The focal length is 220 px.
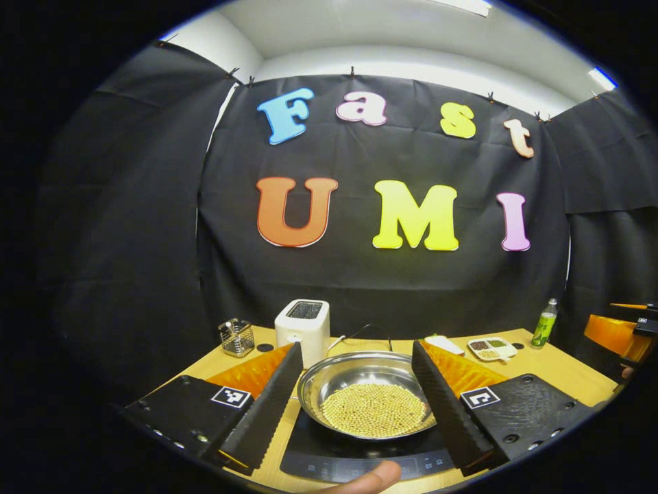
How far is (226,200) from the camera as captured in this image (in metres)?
0.819

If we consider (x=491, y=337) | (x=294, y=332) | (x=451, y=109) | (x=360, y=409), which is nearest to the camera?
(x=360, y=409)

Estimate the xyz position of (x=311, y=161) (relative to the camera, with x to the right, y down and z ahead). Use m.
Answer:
(-0.079, -0.383, 0.810)

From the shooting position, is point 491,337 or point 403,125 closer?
point 491,337

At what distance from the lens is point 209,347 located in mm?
765

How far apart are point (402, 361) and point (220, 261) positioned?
30.05 inches

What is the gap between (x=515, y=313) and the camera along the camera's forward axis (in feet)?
2.122

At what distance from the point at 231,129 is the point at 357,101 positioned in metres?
0.597

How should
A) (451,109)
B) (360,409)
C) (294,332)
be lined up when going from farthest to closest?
(451,109), (294,332), (360,409)

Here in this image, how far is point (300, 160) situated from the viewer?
812 millimetres

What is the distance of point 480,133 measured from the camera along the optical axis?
2.412ft

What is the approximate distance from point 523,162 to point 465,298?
82.9cm

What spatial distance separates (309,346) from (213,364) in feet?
0.935

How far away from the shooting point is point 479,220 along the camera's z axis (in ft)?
2.390

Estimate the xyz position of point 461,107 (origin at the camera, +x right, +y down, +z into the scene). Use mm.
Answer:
(631, -826, 741)

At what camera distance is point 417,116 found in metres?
0.768

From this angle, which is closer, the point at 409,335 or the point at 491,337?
the point at 491,337

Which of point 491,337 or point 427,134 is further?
point 427,134

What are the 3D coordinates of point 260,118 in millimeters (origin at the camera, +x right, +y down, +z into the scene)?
(-343, -661, 809)

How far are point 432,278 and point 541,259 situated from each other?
0.571 meters

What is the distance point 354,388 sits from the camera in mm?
346

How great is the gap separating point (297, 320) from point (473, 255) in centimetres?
70.6

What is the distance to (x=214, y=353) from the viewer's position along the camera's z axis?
509 mm
